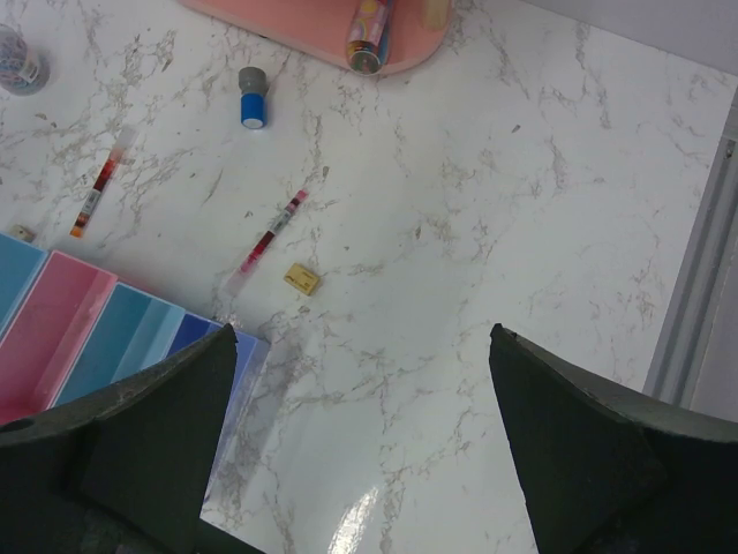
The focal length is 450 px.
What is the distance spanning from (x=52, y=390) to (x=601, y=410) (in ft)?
1.776

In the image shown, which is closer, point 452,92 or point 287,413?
point 287,413

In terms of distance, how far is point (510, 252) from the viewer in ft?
1.624

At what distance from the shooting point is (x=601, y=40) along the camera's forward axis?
1.824ft

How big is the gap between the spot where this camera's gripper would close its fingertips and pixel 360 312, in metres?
0.334

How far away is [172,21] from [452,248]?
1.516 feet

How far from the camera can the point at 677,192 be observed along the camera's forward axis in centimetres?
50.8

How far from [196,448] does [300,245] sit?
395 mm

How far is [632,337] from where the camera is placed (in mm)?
471

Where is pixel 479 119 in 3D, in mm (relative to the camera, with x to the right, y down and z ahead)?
(133, -188, 533)

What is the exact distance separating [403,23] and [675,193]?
0.371 meters

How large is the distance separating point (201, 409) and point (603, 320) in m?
0.464

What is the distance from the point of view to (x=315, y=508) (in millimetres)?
439

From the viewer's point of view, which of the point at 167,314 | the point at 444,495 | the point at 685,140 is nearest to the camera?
the point at 444,495

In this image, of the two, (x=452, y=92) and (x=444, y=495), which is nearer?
(x=444, y=495)

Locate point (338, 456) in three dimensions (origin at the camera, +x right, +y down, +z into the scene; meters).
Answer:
(-0.028, 0.178, 0.450)

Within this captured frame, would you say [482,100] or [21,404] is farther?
[482,100]

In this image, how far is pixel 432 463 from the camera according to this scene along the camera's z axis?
0.447 meters

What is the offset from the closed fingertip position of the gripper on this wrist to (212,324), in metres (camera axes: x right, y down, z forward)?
(-0.142, 0.023, 0.270)

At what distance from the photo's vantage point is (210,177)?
20.57 inches

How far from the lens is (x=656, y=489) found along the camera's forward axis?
6.4 centimetres

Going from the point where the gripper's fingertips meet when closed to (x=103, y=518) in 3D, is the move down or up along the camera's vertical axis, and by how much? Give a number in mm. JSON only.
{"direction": "down", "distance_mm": 20}

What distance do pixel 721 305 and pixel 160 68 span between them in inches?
28.20

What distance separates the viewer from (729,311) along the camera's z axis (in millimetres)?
490

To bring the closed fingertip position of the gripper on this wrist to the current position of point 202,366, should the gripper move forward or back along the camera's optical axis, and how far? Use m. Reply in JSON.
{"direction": "back", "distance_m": 0.029}

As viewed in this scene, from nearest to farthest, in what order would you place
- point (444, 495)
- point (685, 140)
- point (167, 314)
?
point (444, 495) < point (167, 314) < point (685, 140)

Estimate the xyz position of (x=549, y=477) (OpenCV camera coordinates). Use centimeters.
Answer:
(4.2, 4.5, 10.2)
